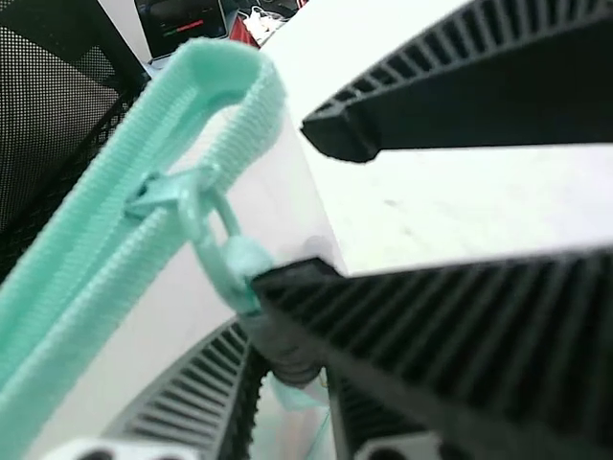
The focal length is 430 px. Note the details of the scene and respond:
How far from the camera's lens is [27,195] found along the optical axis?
0.701 m

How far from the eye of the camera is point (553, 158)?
0.976 ft

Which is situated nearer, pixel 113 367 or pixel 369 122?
pixel 369 122

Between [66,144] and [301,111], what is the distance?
47.6cm

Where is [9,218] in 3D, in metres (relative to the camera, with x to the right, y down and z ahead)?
(-0.481, -0.022, 0.701)

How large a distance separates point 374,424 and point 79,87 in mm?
749

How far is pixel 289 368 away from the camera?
4.25 inches

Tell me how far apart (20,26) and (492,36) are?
2.295 feet

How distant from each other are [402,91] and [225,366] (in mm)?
70

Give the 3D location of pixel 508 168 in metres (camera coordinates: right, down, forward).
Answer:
(0.142, -0.045, 0.306)

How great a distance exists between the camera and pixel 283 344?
10.4cm

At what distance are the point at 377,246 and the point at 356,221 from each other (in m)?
0.030

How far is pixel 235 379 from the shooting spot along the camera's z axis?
9.6 cm

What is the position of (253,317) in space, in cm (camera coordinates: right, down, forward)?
(-1.3, 2.0, 10.1)

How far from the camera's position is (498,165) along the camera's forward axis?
1.020ft

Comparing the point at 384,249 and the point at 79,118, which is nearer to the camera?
the point at 384,249

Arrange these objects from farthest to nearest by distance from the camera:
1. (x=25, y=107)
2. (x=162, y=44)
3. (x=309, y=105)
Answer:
(x=162, y=44)
(x=25, y=107)
(x=309, y=105)

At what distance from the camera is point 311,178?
373mm

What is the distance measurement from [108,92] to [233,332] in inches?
28.71

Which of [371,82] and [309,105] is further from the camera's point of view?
[309,105]

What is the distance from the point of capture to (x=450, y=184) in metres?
0.316

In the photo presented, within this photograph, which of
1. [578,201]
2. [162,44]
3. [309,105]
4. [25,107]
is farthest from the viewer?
[162,44]

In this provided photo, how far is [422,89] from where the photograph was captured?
8.1 centimetres
